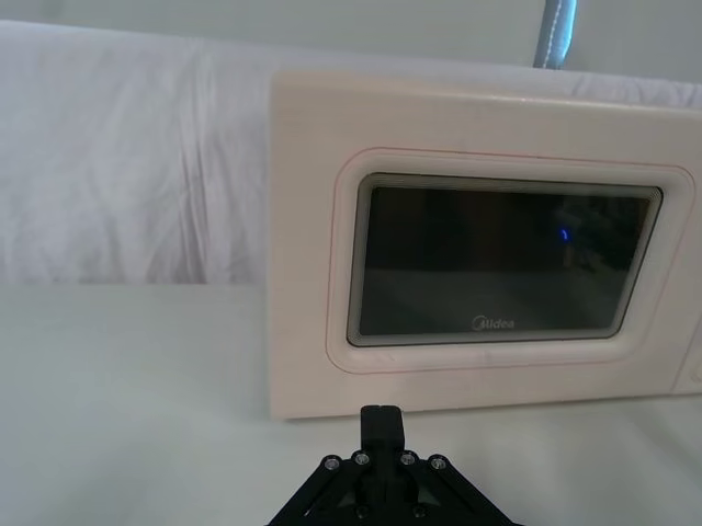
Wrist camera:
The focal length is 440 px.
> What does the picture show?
A pale Midea appliance that looks like a microwave sits on a white surface, with a black gripper in the foreground.
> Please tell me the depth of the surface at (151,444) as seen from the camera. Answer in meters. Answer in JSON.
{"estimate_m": 0.316}
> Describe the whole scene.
A pale, pinkish-white appliance with a dark rectangular window and a Midea logo stands on a smooth white surface, with its right side cut off by the frame. White cloth hangs behind it, and part of a blue object shows at the top. A black gripper with visible screws reaches in from the bottom.
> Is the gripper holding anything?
No, nothing visible.
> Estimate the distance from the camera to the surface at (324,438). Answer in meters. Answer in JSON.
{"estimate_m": 0.328}
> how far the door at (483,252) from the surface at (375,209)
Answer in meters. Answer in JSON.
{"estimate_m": 0.088}
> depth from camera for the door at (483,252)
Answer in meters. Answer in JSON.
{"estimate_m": 0.306}
